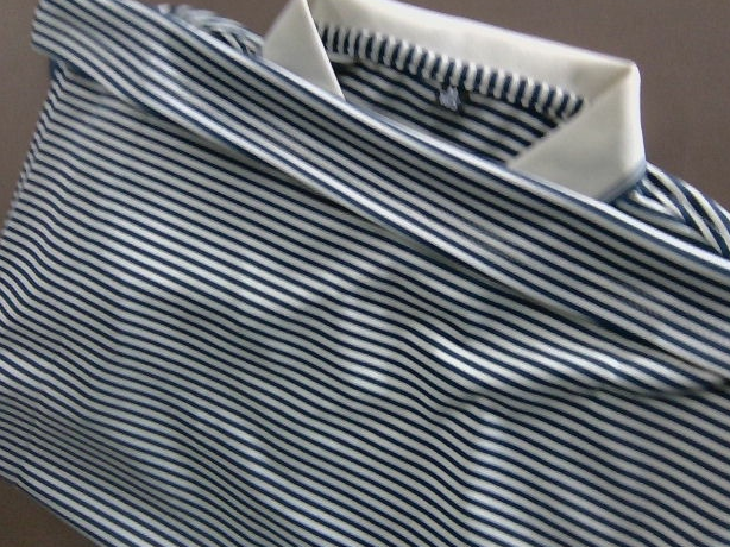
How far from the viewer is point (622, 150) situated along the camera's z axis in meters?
0.248

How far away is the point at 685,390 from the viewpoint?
0.821 ft

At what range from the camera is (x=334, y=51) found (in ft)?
0.907

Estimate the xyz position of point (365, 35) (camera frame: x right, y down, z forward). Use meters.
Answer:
(0.000, -0.117, 0.269)

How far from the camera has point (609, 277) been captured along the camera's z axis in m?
0.253

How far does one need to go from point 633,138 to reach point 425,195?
9.6 centimetres

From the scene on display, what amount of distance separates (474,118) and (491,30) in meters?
0.041

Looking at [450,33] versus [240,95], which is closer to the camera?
[450,33]

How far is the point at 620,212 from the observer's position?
0.250 meters

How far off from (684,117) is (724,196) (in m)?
0.040

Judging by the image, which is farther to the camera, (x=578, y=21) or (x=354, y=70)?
(x=354, y=70)

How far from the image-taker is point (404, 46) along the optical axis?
0.266 metres

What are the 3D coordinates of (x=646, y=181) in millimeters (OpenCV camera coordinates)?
(129, -42, 252)

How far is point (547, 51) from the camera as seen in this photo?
0.254 m

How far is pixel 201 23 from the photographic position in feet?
0.950

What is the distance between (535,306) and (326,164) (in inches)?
4.92

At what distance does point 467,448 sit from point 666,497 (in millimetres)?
93

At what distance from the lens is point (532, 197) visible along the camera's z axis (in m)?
0.257

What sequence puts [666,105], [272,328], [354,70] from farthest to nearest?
[272,328]
[354,70]
[666,105]

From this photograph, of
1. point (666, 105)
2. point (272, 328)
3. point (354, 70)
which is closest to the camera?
point (666, 105)

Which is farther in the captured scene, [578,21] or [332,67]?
[332,67]

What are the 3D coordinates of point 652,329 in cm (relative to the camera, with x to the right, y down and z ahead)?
(13.1, 2.6, 25.1)

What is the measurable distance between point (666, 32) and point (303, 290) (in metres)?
0.209
